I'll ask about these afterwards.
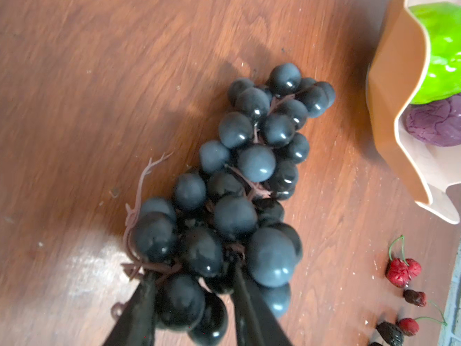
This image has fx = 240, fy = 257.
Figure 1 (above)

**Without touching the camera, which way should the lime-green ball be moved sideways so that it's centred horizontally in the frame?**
Left

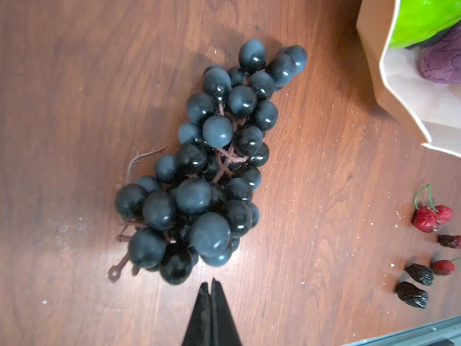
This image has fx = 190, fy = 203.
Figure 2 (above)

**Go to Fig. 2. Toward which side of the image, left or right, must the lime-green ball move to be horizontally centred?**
Left

